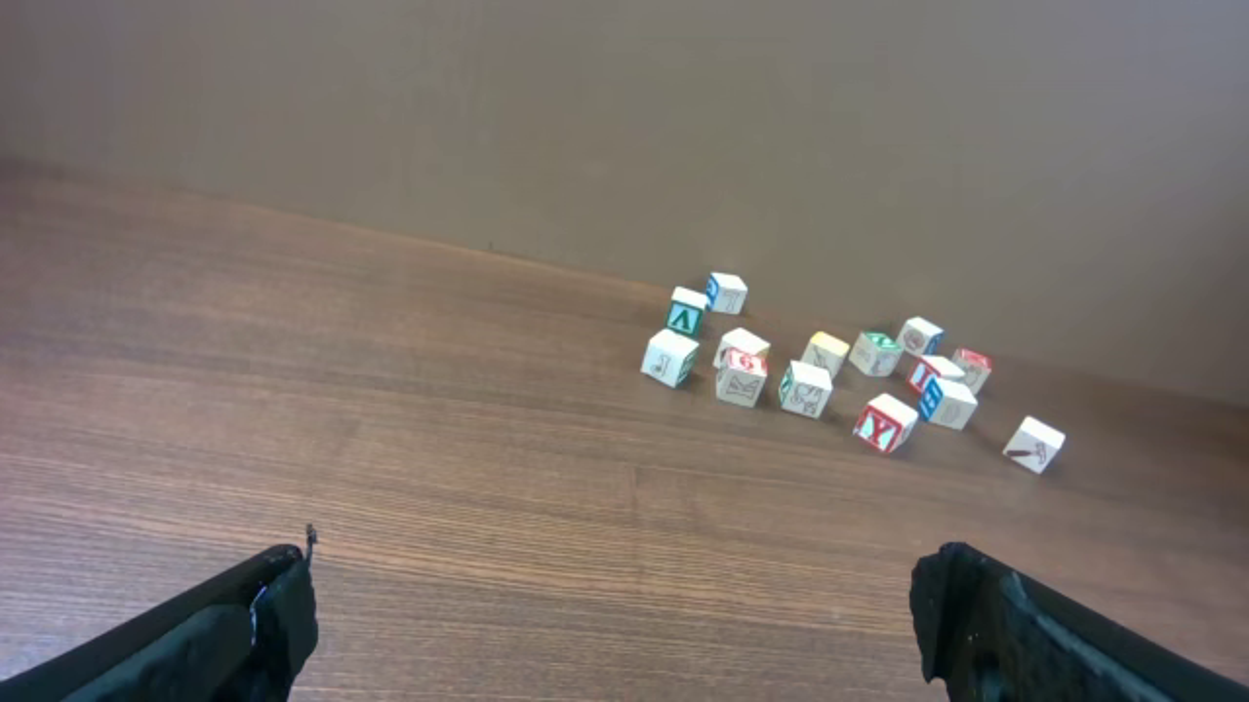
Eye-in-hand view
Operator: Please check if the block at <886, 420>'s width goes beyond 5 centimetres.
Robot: no
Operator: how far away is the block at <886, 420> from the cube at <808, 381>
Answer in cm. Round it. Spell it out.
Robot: six centimetres
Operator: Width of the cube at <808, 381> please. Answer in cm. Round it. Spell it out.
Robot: four centimetres
